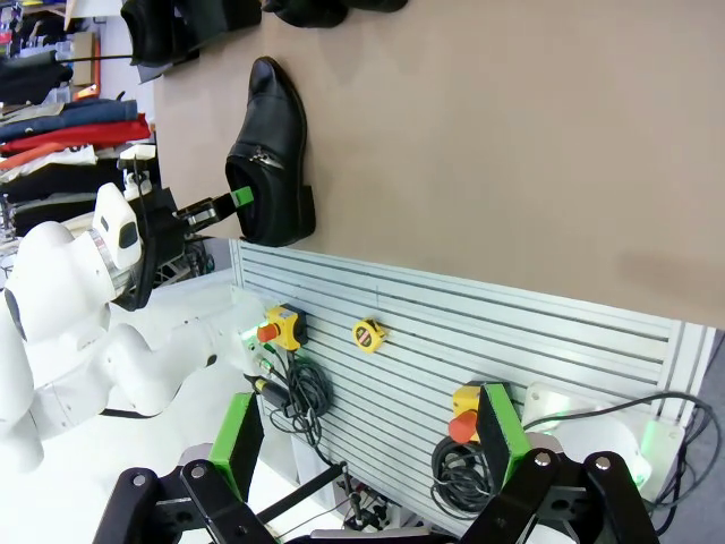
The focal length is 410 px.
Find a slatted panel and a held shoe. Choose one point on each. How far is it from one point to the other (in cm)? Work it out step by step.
Slatted panel: at (453, 330), depth ≈ 62.7 cm
Held shoe: at (273, 154), depth ≈ 50.1 cm
Offset in the image plane ≈ 35.0 cm
Depth offset = 62.7 - 50.1 = 12.6 cm
Straight-line distance = √(offset in the image plane² + depth offset²) = √(35.0² + 12.6²) = 37.2 cm
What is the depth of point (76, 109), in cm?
133.1
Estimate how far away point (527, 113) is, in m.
0.330
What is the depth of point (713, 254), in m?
0.243
